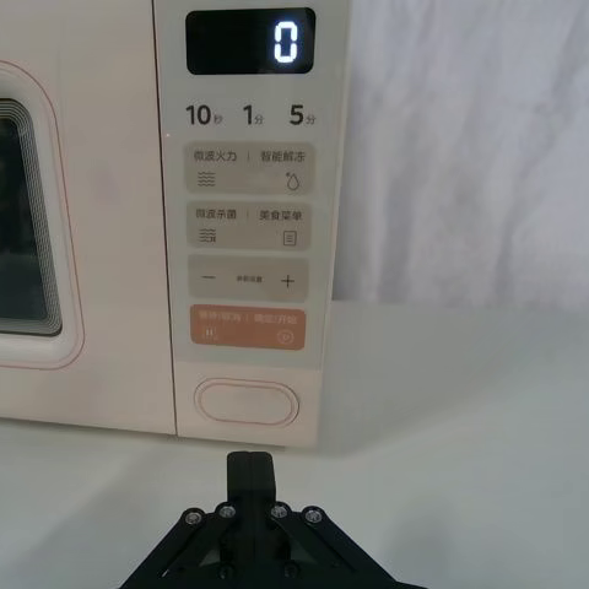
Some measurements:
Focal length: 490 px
- how long the button at x=246, y=404 in real life
[centimetres] Digits only.
= 5.6
- In this image, which is closer: the panel at x=248, y=220 or the display at x=252, y=41?
= display
- how big is the orange key at x=248, y=328 lengthwise
[centimetres] Digits only.
= 5.8
